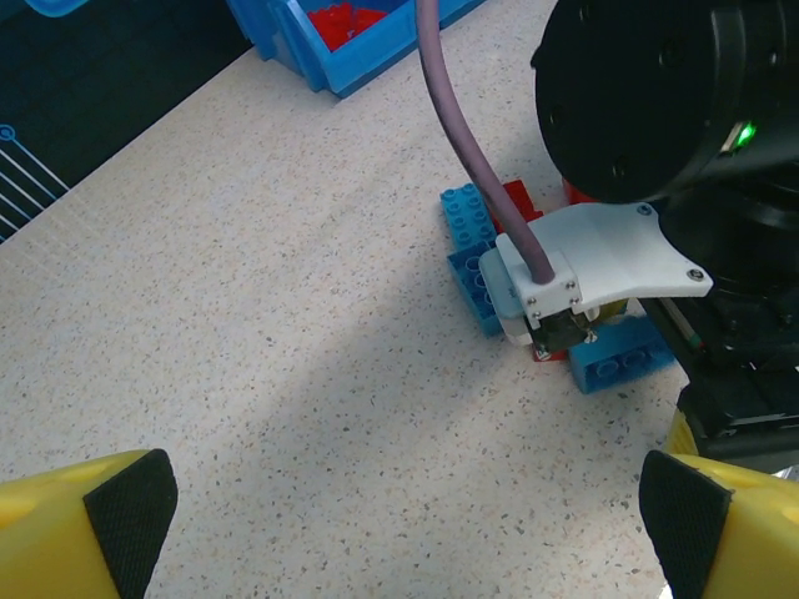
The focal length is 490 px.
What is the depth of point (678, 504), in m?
0.081
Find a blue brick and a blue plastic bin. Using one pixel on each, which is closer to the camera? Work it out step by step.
Blue brick: pixel (628, 350), depth ≈ 27.9 cm
Blue plastic bin: pixel (279, 25), depth ≈ 50.0 cm
Compare the depths: 27.9 < 50.0
Closer to the camera: blue brick
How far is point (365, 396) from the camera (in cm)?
33.6
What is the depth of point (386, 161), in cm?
46.7
